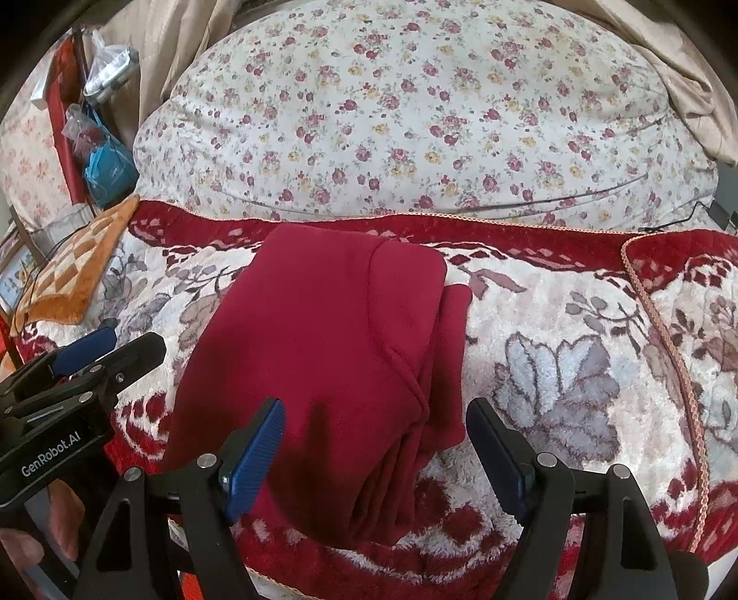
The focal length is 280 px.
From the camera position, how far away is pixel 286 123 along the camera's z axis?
1.435ft

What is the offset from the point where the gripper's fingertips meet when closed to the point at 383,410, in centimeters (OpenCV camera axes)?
(0.5, 0.4, 0.7)

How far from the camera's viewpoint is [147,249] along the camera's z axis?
0.44 metres

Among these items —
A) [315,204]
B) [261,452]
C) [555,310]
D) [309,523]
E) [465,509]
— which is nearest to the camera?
[261,452]

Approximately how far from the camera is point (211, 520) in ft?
0.16

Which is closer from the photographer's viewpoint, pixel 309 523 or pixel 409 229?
pixel 309 523

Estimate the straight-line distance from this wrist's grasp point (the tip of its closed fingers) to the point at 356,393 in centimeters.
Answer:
1.9

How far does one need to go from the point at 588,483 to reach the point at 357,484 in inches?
3.69

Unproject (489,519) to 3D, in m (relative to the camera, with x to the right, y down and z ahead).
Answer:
(0.075, 0.123, 0.140)

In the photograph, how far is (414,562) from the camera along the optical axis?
0.428ft

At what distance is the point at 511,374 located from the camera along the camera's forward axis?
207mm

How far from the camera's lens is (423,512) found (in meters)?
0.15

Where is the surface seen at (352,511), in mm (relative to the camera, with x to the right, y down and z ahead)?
(-9, 83, 109)

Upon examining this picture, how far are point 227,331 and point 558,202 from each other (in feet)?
1.64

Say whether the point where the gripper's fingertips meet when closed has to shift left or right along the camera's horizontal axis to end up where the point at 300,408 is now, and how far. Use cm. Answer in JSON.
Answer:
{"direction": "left", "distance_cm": 3.9}

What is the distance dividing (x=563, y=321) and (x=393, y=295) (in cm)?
18.7

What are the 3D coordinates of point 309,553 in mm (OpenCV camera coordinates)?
(-40, 146, 139)

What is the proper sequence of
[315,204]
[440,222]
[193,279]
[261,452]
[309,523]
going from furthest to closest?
[315,204] → [440,222] → [193,279] → [309,523] → [261,452]

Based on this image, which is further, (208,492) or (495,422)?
(495,422)

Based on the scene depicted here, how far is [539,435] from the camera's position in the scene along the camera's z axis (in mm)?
172

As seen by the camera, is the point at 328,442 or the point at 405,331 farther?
the point at 405,331

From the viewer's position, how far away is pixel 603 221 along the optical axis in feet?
1.15

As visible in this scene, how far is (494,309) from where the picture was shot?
0.26 meters

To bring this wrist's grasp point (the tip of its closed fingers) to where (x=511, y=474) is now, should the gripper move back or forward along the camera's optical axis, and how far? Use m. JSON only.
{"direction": "back", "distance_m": 0.062}

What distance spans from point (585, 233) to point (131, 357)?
1.884 feet

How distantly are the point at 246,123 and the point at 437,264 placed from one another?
0.56 meters

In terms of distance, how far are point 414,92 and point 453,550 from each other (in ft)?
1.94
